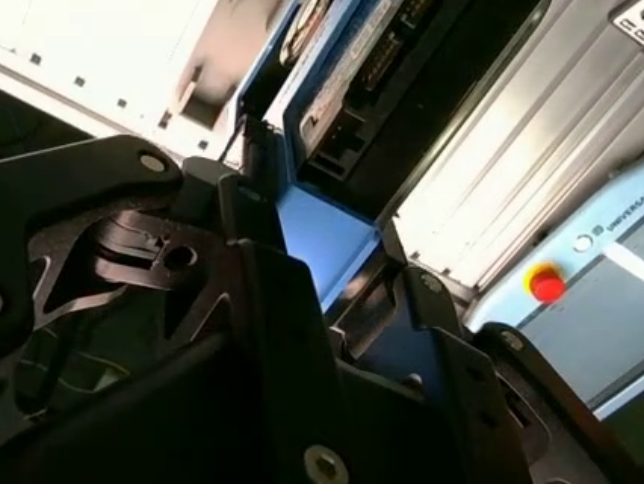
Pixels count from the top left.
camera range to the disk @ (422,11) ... 12.1 cm.
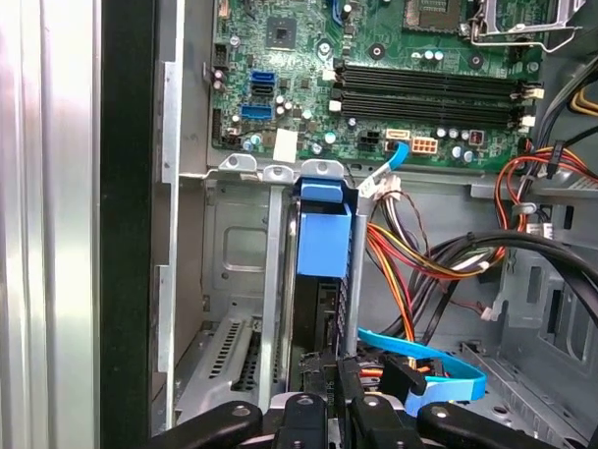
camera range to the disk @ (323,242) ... 16.3 cm.
